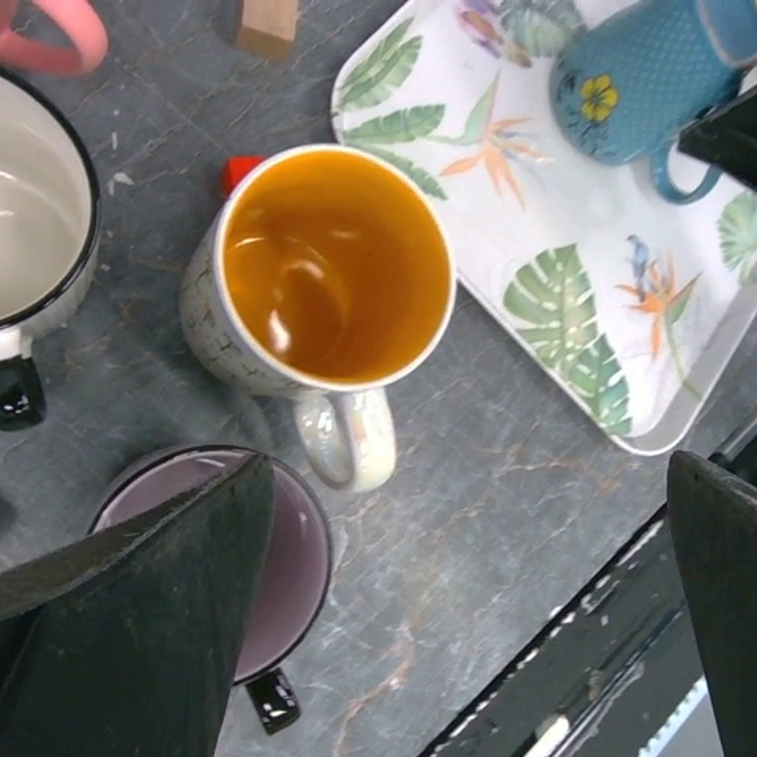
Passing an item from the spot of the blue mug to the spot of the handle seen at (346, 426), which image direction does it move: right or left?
Left.
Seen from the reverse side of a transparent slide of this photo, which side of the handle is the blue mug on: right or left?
Left.
